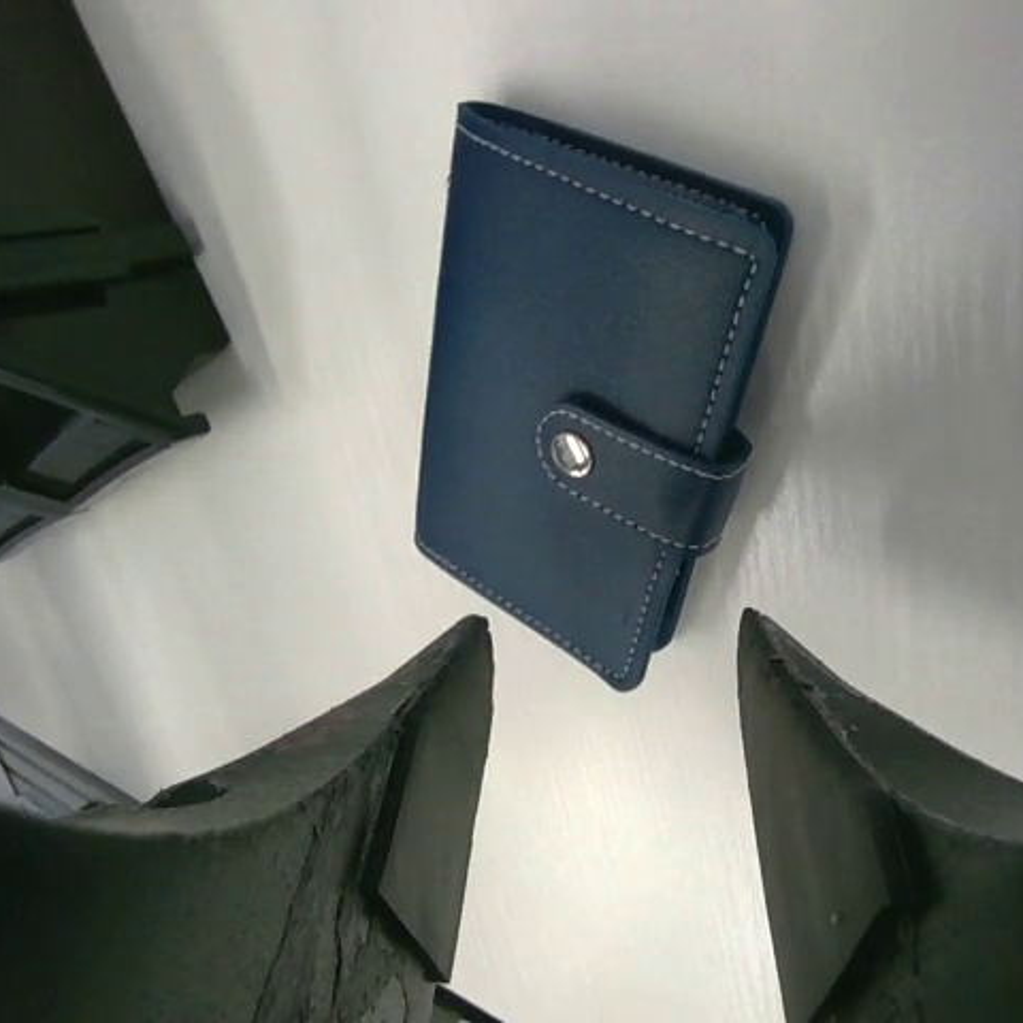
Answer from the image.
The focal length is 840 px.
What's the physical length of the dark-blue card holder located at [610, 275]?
It's 0.105 meters long.
